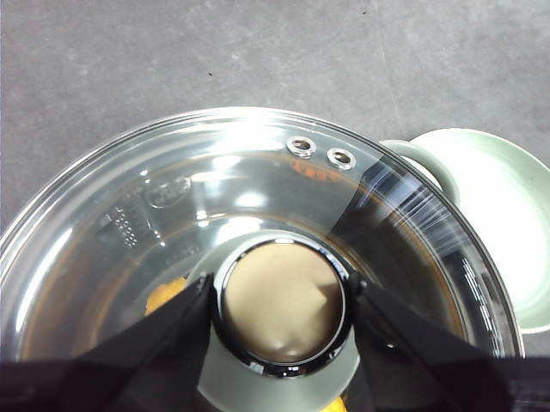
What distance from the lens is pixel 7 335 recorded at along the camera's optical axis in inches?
6.45

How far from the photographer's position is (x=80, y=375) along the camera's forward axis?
59mm

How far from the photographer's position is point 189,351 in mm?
105

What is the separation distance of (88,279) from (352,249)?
0.140 m

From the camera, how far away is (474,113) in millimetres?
456

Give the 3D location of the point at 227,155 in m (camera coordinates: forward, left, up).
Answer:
(0.213, 0.030, 0.028)

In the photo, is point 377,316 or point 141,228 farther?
point 141,228

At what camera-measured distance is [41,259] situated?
17.7 centimetres

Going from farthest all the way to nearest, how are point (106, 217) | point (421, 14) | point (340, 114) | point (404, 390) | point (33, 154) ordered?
point (421, 14)
point (340, 114)
point (33, 154)
point (106, 217)
point (404, 390)

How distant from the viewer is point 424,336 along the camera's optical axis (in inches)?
3.45

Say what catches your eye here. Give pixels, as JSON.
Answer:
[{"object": "lid", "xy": [258, 215]}]

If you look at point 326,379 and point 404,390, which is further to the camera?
point 326,379

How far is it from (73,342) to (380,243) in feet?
0.537

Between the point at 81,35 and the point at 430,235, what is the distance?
1.361ft

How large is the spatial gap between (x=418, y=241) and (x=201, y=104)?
279 millimetres

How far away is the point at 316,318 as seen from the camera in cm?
11.8

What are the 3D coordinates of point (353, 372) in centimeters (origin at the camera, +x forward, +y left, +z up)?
(13.9, -2.6, -5.9)

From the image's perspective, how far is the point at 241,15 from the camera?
0.475 meters
